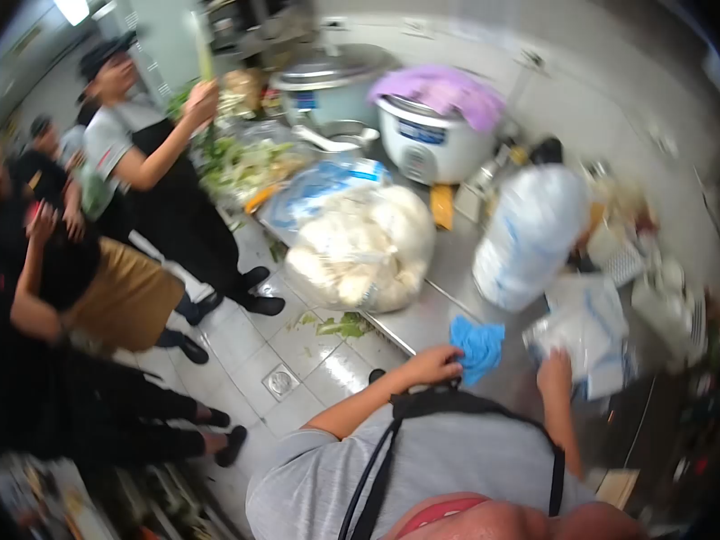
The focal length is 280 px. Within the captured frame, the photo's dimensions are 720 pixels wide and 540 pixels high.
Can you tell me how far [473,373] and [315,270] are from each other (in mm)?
364

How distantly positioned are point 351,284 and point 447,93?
48.4cm

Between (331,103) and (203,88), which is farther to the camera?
(331,103)

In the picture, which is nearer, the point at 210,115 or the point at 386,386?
the point at 386,386

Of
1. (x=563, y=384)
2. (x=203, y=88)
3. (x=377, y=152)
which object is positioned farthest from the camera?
(x=377, y=152)

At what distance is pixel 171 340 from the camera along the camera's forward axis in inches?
50.03

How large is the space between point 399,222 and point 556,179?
297 millimetres

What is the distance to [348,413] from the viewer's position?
1.272 feet

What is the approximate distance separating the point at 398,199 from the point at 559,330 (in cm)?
44.6

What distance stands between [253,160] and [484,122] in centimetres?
68.7

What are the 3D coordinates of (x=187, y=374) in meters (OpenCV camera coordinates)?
(-0.973, 0.596, 1.261)

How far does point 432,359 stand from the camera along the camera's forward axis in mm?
442

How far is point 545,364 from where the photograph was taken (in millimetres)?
408

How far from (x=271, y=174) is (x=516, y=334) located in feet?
2.538

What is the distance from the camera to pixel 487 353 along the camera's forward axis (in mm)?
477

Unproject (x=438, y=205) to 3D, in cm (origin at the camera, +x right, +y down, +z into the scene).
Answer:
(20.7, -16.8, 69.4)

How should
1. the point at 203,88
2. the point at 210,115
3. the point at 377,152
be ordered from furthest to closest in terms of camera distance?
1. the point at 377,152
2. the point at 210,115
3. the point at 203,88

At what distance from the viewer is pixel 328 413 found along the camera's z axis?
0.399 meters

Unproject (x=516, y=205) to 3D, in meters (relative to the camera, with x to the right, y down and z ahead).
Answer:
(0.224, -0.091, 0.341)

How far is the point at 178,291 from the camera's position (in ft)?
3.490

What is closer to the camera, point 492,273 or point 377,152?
point 492,273

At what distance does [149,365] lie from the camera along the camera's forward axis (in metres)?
1.231

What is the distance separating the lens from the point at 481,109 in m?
0.530
